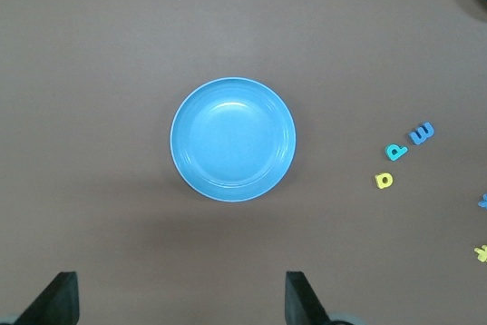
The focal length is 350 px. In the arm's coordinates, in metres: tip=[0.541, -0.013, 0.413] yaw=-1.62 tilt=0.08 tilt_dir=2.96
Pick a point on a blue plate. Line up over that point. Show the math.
Blue plate: at (233, 129)
Going straight down, the gripper lands at: (201, 143)
Error right in the image ≈ 0.052 m
Error up in the image ≈ 0.023 m
Image right, in the arm's axes = (cos(yaw), sin(yaw)) = (cos(-1.62), sin(-1.62)) = (-0.049, -0.999)
Image up, in the arm's axes = (-sin(yaw), cos(yaw)) = (0.999, -0.049)
Move = error right * image right + error up * image up = 0.052 * (-0.049, -0.999) + 0.023 * (0.999, -0.049) = (0.020, -0.053) m
New position = tip + move = (0.541, -0.013) + (0.020, -0.053) = (0.561, -0.066) m
Distance to move = sqrt(0.020^2 + (-0.053)^2) = 0.057 m
Lined up before moving (within 0.02 m)? 0.057 >= 0.02, so no
